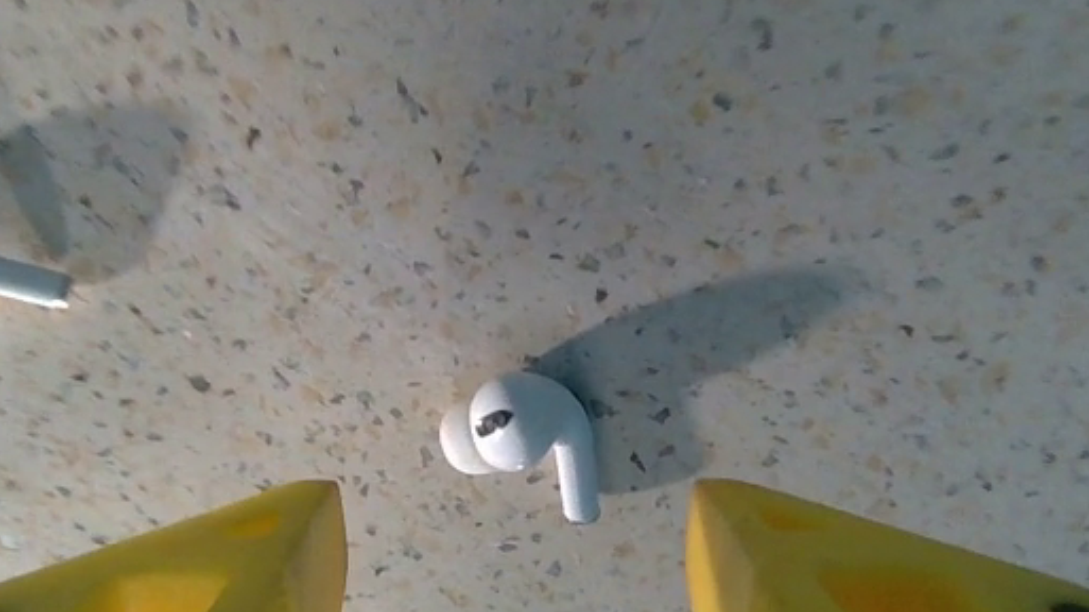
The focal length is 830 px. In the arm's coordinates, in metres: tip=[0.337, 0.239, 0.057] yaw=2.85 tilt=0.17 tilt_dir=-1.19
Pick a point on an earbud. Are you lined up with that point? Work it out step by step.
Earbud: at (525, 415)
Where the gripper would land: (542, 337)
Offset right in the image ≈ -0.002 m
Offset up in the image ≈ -0.008 m
Image right, in the arm's axes = (cos(yaw), sin(yaw)) = (cos(2.85), sin(2.85)) = (-0.958, 0.287)
Image up, in the arm's axes = (-sin(yaw), cos(yaw)) = (-0.287, -0.958)
Move = offset right × image right + offset up × image up = -0.002 × (-0.958, 0.287) + (-0.008) × (-0.287, -0.958) = (0.004, 0.007) m
New position = tip + move = (0.337, 0.239) + (0.004, 0.007) = (0.341, 0.246) m
Distance to move = √(0.004² + 0.007²) = 0.008 m
Lined up (within 0.02 m)? 0.008 < 0.02, so yes
